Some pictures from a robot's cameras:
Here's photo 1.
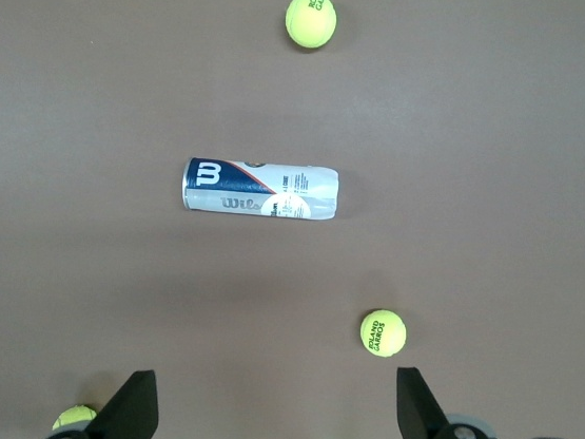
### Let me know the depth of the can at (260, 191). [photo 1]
555 millimetres

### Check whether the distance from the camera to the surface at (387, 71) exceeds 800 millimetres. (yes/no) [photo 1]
no

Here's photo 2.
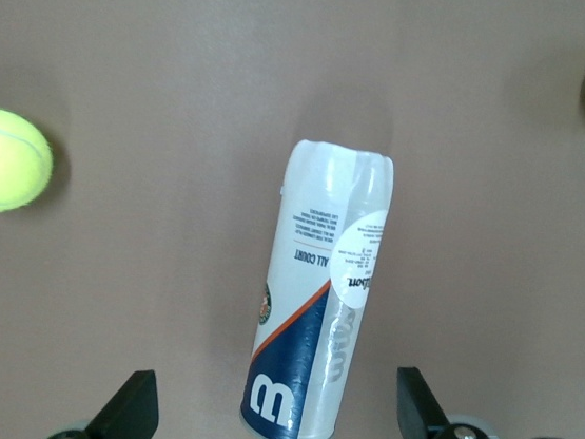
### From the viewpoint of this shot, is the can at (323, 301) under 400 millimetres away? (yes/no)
yes

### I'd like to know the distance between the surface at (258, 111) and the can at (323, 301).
149 millimetres

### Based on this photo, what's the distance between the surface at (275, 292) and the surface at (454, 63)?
218 millimetres

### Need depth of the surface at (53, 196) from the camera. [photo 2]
315 millimetres

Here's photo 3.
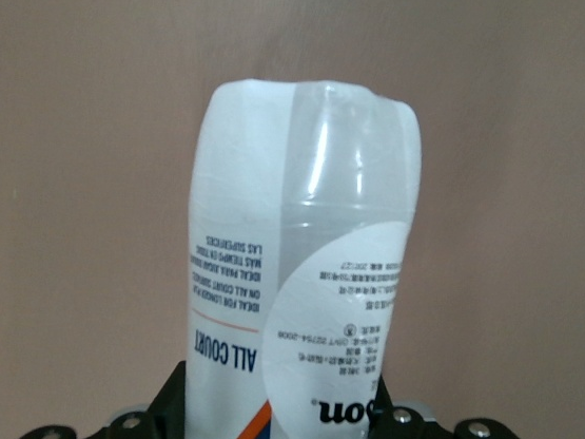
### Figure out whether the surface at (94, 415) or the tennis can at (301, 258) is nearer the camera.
the tennis can at (301, 258)

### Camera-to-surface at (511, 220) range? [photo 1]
616 millimetres

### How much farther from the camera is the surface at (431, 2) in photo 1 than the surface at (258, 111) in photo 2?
265 millimetres

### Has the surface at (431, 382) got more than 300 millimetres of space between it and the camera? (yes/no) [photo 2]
yes

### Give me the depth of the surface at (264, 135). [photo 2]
313 millimetres

